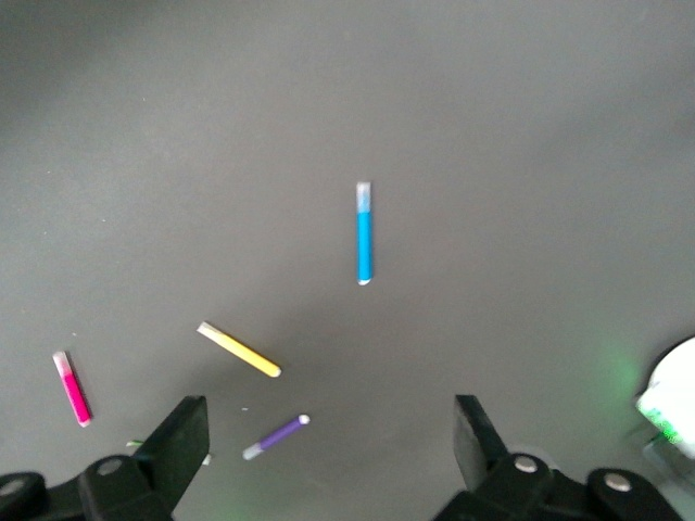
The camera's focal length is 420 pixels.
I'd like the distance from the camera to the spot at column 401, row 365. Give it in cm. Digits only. 61.3
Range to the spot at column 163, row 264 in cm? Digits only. 55.3
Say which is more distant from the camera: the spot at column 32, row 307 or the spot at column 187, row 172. spot at column 32, row 307
